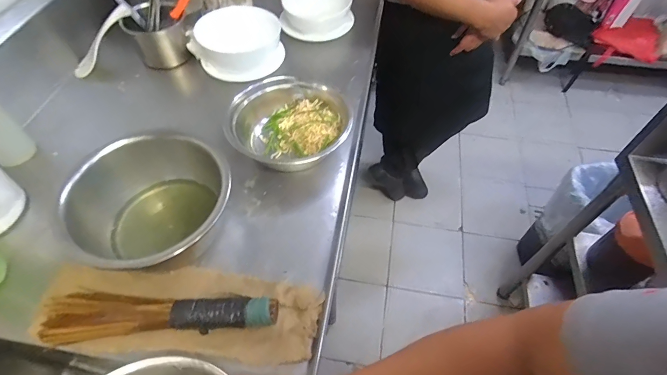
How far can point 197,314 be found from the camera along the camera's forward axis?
491 millimetres

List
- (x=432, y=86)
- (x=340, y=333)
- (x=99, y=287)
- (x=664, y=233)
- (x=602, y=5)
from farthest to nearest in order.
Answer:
1. (x=602, y=5)
2. (x=340, y=333)
3. (x=432, y=86)
4. (x=664, y=233)
5. (x=99, y=287)

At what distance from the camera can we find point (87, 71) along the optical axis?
87.1 cm

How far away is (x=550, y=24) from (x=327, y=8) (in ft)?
5.481

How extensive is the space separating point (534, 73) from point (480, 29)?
153.5 cm

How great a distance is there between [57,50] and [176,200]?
1.821 feet

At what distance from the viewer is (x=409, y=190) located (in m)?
1.676

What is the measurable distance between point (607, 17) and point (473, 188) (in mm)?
1387

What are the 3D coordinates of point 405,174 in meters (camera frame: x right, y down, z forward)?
(0.312, -0.055, 1.581)

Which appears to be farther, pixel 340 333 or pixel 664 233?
pixel 340 333

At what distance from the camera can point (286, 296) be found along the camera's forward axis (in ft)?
1.775

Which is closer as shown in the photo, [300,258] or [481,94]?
[300,258]

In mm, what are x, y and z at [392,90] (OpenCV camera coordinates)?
(213, -347, 1310)

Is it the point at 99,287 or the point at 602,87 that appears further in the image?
the point at 602,87

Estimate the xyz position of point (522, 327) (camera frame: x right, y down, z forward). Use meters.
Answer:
(0.181, 0.135, 0.351)

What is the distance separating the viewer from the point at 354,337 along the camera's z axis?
142.6cm

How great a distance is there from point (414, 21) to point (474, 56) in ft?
0.675

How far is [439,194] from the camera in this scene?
1.759 meters

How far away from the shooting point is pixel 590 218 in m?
0.976

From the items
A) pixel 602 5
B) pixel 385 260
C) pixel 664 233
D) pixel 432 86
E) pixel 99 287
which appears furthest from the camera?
pixel 602 5

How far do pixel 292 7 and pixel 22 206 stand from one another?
0.725m

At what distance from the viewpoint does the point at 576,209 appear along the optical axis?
47.06 inches

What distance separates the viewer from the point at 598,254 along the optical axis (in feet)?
3.606
